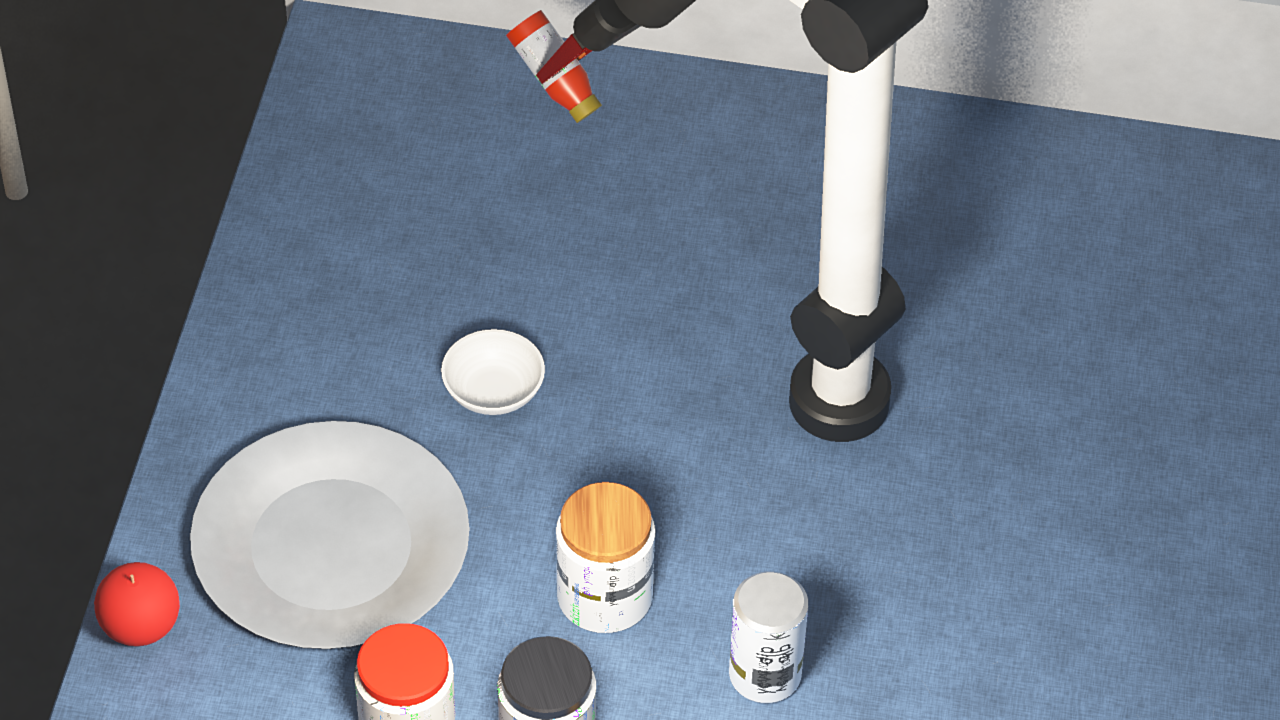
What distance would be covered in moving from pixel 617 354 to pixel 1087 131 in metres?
0.570

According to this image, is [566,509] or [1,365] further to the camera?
[1,365]

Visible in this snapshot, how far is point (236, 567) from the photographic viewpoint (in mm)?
3148

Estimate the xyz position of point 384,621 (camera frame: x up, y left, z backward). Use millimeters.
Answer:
(-239, 234, -3105)

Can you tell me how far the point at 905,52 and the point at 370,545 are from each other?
0.795m

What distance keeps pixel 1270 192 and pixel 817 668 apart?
755 millimetres

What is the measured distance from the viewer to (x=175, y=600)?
3.080 metres

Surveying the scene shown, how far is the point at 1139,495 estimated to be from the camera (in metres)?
3.226

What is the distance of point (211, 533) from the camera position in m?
3.163

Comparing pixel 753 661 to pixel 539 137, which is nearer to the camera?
pixel 753 661

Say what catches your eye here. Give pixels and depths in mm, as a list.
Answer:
- bottle (564, 83): 3256 mm
- jar (605, 557): 3025 mm

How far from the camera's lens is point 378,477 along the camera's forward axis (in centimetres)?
321.7

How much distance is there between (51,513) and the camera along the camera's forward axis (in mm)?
3965

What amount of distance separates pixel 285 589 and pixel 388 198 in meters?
0.488

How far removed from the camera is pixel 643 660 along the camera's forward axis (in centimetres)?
310.3

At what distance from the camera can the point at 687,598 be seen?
3.146 meters

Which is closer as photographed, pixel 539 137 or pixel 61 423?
pixel 539 137

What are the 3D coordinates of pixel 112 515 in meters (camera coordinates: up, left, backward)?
(-0.182, 0.616, -3.965)
